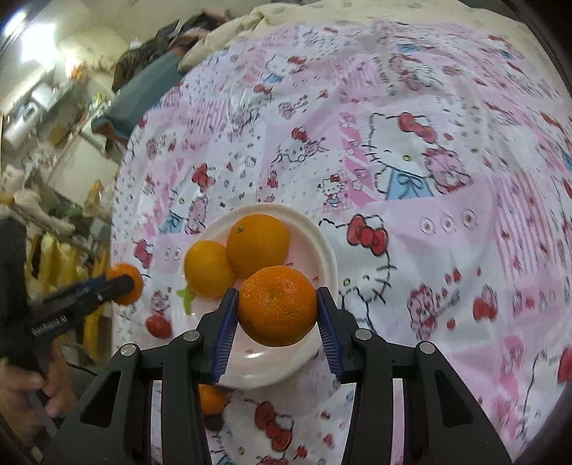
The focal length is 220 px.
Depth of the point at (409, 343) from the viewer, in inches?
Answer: 5.8 inches
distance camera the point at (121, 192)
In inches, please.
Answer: 15.8 inches
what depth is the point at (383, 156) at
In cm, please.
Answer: 21.6 centimetres
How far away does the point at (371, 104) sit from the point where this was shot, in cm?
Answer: 25.1 centimetres
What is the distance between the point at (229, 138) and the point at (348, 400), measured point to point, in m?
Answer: 0.410 metres
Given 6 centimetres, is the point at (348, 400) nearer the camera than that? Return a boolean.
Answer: false
